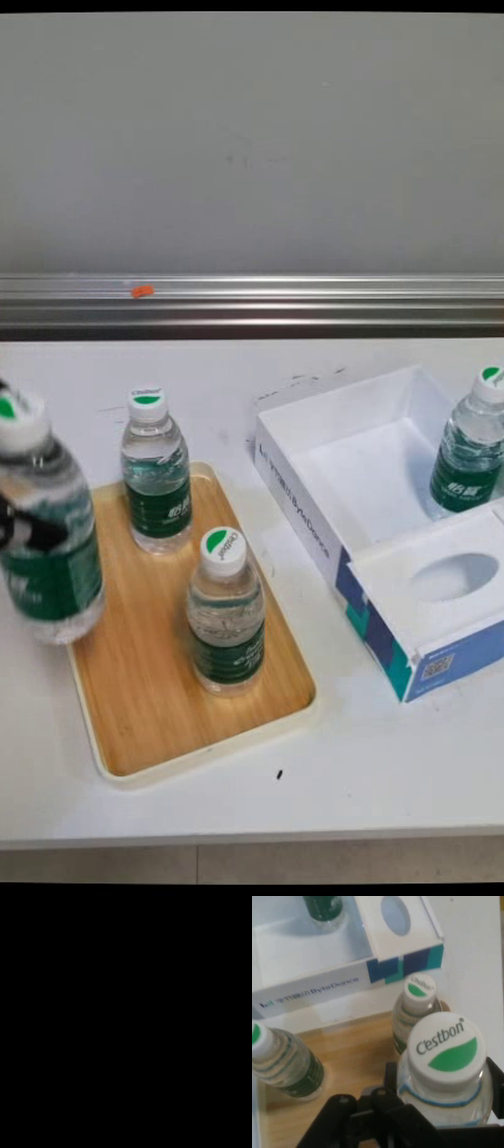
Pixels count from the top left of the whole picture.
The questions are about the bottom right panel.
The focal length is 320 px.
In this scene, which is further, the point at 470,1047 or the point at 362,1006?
the point at 362,1006

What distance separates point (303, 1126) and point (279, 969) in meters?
0.27

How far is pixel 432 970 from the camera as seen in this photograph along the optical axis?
533mm

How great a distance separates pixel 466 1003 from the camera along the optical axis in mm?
505

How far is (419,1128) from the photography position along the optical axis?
101 millimetres

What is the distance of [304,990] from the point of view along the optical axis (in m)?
0.48

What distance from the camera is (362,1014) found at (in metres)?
0.51

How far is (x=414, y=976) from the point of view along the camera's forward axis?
0.31 meters

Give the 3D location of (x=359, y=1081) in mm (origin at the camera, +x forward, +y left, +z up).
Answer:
(460, 26, -87)

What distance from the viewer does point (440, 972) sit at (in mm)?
532

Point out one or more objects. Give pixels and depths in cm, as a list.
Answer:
- white cap (448, 1048): 14.5 cm

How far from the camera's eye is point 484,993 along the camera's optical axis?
20.05 inches

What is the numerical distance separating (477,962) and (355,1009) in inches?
8.67

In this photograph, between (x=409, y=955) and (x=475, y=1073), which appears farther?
(x=409, y=955)

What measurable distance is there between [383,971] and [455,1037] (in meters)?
0.36

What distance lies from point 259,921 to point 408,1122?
0.58 m

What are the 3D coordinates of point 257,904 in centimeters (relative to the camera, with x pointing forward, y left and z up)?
(55.7, 20.9, 20.5)

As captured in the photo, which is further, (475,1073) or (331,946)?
(331,946)
